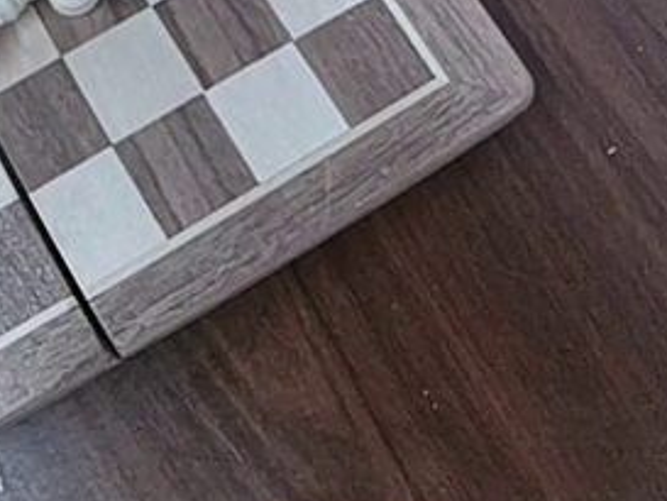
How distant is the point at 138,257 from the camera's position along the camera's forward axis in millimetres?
220

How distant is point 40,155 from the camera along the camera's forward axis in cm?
21.9

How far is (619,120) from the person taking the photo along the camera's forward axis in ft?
0.882

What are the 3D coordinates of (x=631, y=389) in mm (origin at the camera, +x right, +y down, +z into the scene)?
(98, 48, 261)

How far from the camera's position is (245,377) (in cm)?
24.7

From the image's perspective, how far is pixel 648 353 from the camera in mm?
263

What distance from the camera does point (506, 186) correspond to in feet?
0.859

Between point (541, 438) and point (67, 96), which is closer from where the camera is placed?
point (67, 96)

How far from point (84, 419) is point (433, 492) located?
0.108 meters

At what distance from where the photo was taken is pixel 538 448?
10.05 inches

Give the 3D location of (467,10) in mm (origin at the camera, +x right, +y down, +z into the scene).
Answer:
(41, -71, 240)

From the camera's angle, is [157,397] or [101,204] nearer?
[101,204]

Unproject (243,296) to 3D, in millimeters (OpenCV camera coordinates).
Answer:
(-27, 14, 249)

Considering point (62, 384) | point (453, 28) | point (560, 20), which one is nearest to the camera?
point (62, 384)

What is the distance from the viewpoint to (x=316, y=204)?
0.748 ft

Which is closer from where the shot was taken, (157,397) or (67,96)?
(67,96)

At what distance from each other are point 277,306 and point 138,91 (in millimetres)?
76

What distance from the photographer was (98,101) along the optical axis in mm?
223

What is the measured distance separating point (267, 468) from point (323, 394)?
28 mm

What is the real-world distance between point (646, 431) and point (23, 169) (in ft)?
0.692

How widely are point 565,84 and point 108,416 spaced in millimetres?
181

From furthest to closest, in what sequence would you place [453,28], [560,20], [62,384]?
[560,20] > [453,28] > [62,384]

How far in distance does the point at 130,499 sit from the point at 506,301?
13.0 centimetres
